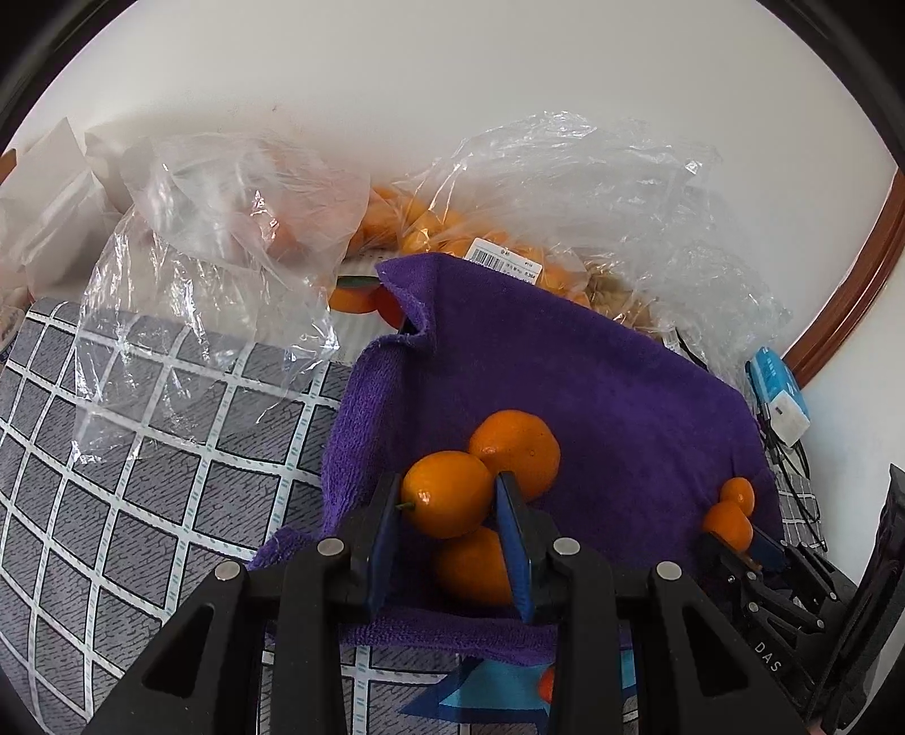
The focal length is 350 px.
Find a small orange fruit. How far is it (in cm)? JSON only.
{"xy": [446, 495], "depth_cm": 10.3}
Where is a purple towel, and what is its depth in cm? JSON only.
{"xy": [565, 368], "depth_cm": 23.0}
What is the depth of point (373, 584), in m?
0.070
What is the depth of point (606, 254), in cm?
28.8
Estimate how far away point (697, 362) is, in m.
0.274
